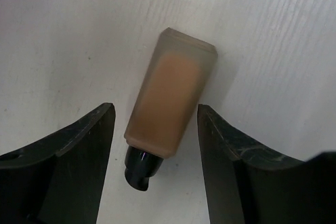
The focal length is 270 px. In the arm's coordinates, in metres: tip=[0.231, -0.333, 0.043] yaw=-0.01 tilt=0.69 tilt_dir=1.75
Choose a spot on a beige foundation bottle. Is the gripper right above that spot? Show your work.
Beige foundation bottle: pixel (169, 95)
Going straight down, the gripper lands at: (154, 110)
Gap right in the image ≈ 0.009 m
Gap up in the image ≈ 0.010 m
Image right, in the arm's axes = (cos(yaw), sin(yaw)) = (cos(-0.01), sin(-0.01)) = (1.000, -0.010)
Image up, in the arm's axes = (-sin(yaw), cos(yaw)) = (0.010, 1.000)
Move = gap right * image right + gap up * image up = 0.009 * (1.000, -0.010) + 0.010 * (0.010, 1.000) = (0.009, 0.010) m
Target = tip + move = (0.231, -0.333) + (0.009, 0.010) = (0.240, -0.323) m
Distance to move = sqrt(0.009^2 + 0.010^2) = 0.013 m
Lined up (within 0.02 m)? 0.013 < 0.02, so yes
